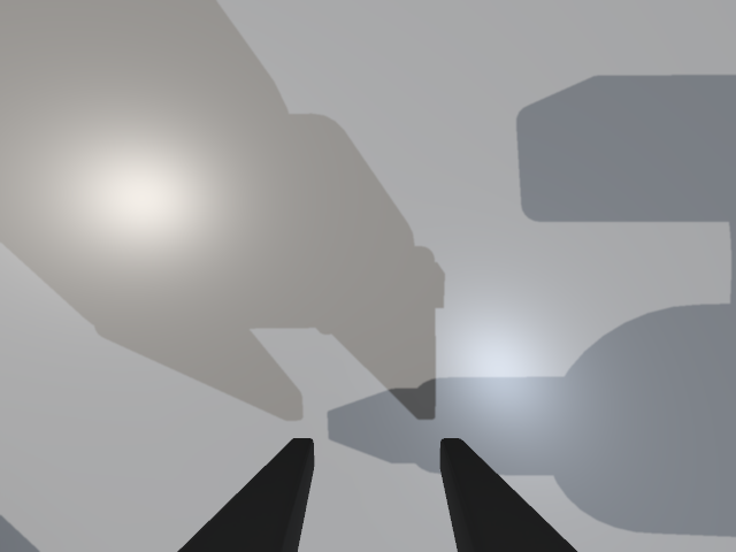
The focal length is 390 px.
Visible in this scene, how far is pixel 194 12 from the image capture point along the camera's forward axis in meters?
0.082

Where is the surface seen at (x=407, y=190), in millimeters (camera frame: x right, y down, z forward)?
(9, -20, 90)

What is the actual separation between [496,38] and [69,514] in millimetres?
166

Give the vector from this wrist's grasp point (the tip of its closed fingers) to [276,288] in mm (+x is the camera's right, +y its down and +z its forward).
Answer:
(-25, -39, 3)

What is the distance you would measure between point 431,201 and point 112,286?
0.080 metres

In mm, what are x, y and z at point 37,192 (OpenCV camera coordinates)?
(-77, -19, 91)

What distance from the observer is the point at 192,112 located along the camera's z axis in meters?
0.086

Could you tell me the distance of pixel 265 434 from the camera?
105 mm

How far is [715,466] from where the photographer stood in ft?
0.346

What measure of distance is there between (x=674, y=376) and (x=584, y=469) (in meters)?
0.034

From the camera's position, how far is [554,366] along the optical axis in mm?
99

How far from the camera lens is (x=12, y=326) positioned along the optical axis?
98 millimetres

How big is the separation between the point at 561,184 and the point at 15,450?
158mm

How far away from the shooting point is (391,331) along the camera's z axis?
0.098 meters

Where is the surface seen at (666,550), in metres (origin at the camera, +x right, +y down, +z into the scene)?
(0.086, 0.079, 0.112)

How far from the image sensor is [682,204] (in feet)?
0.295

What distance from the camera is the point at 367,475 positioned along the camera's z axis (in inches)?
4.22

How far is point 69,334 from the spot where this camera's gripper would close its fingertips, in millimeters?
83

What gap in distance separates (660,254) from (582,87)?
4.3cm

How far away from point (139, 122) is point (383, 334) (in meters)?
0.074

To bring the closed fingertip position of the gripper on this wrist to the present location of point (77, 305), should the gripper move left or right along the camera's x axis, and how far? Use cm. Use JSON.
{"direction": "left", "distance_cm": 7.4}
